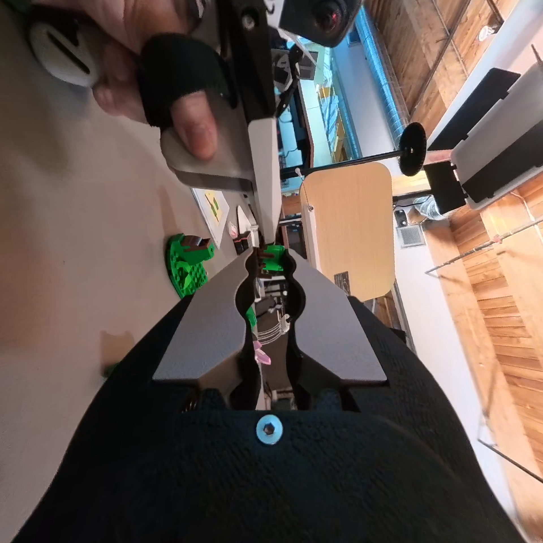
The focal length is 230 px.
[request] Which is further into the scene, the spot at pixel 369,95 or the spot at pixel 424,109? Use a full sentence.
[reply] Between the spot at pixel 369,95 and the spot at pixel 424,109, the one lying at greater depth is the spot at pixel 369,95.
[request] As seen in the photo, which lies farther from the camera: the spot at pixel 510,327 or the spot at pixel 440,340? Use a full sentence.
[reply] In this photo, of the spot at pixel 510,327 and the spot at pixel 440,340, the more distant one is the spot at pixel 440,340.
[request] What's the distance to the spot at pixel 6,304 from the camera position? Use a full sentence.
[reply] The estimated depth of the spot at pixel 6,304 from the camera is 0.3 ft.
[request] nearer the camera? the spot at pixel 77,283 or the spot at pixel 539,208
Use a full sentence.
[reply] Out of the spot at pixel 77,283 and the spot at pixel 539,208, closest to the camera is the spot at pixel 77,283.
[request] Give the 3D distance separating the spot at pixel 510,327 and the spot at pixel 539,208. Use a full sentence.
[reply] Measured point to point, the spot at pixel 510,327 and the spot at pixel 539,208 are 5.0 ft apart.
